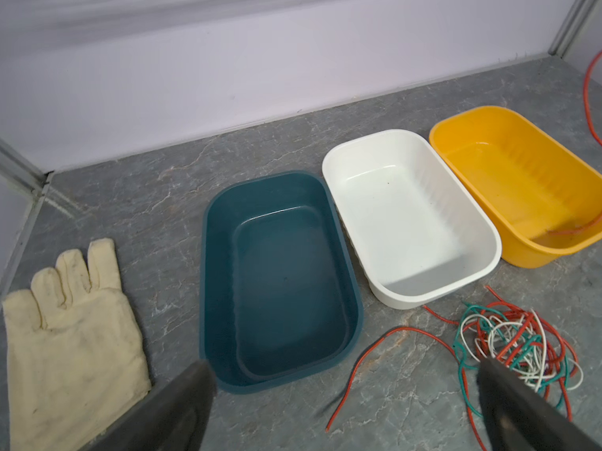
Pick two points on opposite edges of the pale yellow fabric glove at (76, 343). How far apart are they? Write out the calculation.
Real span ~ 24.0 cm
Edge pixels: (72, 250), (82, 445)
Span in pixels = sqrt((82 - 72)**2 + (445 - 250)**2) = 195 px
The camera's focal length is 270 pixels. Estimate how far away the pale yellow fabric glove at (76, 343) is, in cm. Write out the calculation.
Distance = focal length * real span / span in pixels = 270 * 24.0 / 195 = 33.2 cm
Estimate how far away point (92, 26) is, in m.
0.394
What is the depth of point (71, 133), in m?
0.482
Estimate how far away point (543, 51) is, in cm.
67.7
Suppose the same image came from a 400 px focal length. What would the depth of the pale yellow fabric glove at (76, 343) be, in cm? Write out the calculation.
Distance = focal length * real span / span in pixels = 400 * 24.0 / 195 = 49.2 cm
